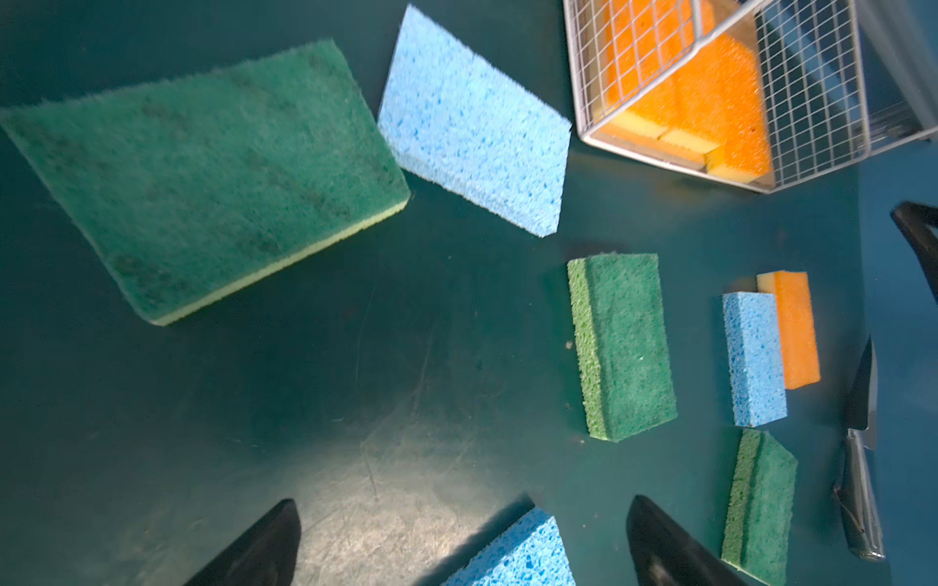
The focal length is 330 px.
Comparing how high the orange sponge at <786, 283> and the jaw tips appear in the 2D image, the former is higher.
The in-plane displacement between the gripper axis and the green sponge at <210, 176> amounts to 10 centimetres to the left and 7 centimetres up.
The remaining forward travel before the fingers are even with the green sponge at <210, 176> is 7 centimetres.
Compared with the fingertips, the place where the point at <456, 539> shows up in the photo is lower.
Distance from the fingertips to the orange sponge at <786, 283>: 42 centimetres.
